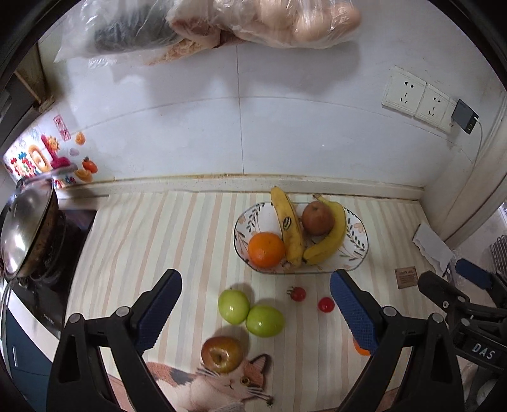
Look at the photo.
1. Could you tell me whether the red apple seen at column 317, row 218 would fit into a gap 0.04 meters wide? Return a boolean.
False
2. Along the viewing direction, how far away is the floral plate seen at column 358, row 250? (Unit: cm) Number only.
35.9
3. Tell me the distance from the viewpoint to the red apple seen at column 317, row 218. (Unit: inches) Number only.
13.6
